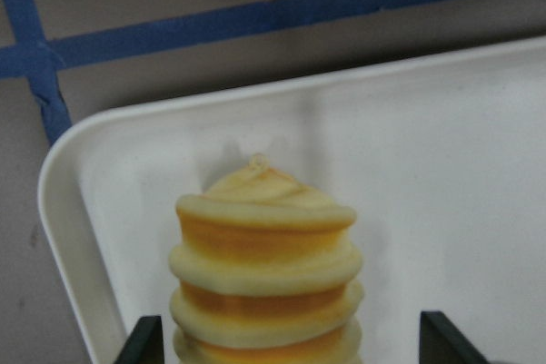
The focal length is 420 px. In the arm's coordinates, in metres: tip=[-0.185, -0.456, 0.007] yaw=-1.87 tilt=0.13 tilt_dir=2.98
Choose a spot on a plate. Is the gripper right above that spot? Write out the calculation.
Plate: at (430, 143)
Spot straight below the gripper: (288, 322)
Offset right in the image ~ 0.052 m
Offset up in the image ~ 0.066 m
Image right, in the arm's axes = (cos(yaw), sin(yaw)) = (cos(-1.87), sin(-1.87)) = (-0.295, -0.956)
Image up, in the arm's axes = (-sin(yaw), cos(yaw)) = (0.956, -0.295)
Move = offset right * image right + offset up * image up = 0.052 * (-0.295, -0.956) + 0.066 * (0.956, -0.295) = (0.048, -0.069) m
New position = tip + move = (-0.185, -0.456) + (0.048, -0.069) = (-0.137, -0.525) m
Distance to move = sqrt(0.048**2 + (-0.069)**2) = 0.084 m
Lined up (within 0.02 m)? 0.084 >= 0.02, so no
